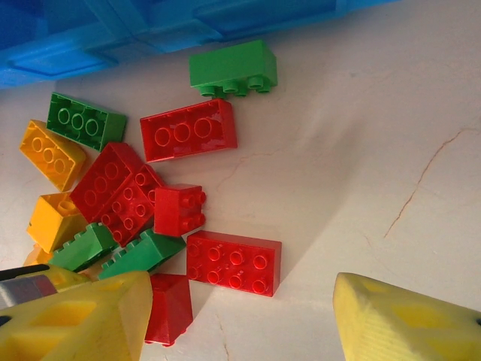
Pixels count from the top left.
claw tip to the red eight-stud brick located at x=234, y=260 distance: 10 cm
